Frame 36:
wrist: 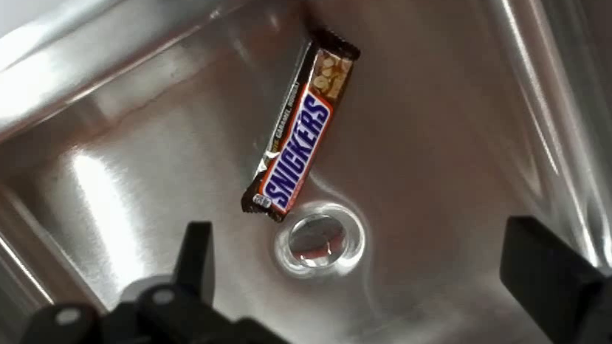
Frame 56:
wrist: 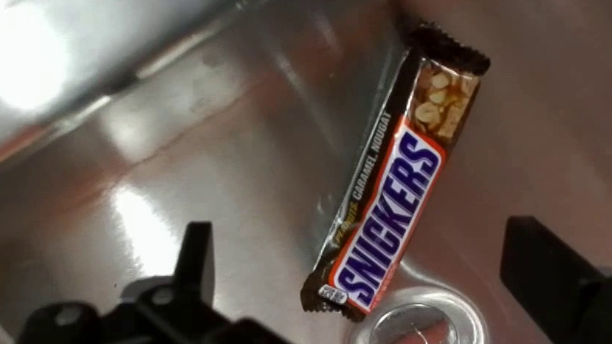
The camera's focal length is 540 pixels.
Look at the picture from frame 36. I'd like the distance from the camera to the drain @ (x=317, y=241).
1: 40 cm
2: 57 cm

1: 40 cm

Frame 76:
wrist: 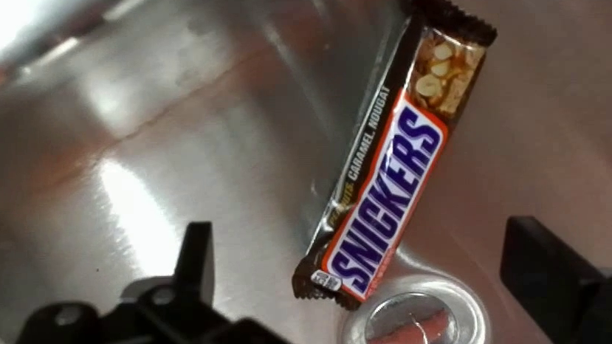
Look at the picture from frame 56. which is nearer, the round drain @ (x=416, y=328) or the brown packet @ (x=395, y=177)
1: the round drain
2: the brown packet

2: the brown packet

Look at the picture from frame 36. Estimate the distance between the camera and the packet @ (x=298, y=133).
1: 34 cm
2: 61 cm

1: 34 cm

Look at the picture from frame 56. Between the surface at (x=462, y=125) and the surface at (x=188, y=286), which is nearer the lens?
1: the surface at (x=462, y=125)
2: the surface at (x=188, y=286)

2: the surface at (x=188, y=286)

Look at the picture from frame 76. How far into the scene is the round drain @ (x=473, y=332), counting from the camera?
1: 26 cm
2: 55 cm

1: 26 cm

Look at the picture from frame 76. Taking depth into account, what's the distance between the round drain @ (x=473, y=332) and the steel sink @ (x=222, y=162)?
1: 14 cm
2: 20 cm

1: 14 cm

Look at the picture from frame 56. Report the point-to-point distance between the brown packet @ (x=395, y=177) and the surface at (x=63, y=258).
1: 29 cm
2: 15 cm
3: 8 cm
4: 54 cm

2: 15 cm

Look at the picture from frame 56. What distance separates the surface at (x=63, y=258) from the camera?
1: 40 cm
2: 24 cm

2: 24 cm

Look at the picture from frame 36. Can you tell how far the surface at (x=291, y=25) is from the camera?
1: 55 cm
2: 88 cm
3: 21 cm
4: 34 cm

4: 34 cm

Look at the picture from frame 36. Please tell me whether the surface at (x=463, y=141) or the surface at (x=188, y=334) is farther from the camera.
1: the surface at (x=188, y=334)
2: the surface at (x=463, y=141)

2: the surface at (x=463, y=141)

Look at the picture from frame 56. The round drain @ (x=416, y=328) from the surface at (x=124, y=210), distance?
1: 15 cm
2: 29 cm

1: 15 cm

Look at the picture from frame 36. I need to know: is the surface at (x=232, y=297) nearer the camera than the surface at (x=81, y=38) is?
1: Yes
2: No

2: No

